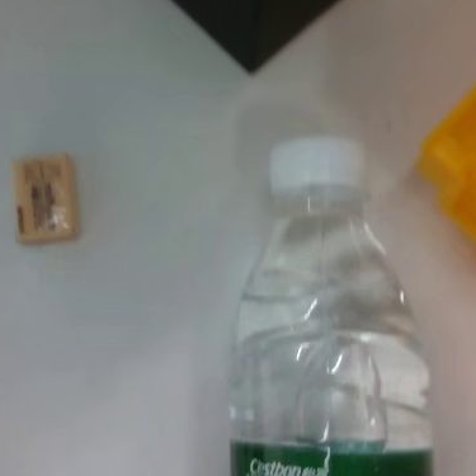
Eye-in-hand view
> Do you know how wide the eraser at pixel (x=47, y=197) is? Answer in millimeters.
23 mm
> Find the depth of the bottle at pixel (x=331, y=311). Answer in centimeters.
22.3 cm
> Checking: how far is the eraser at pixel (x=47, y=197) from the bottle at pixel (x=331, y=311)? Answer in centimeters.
11.3 cm
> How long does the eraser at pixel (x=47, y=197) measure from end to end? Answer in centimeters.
3.2 cm
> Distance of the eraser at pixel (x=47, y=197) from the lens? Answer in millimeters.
283 mm
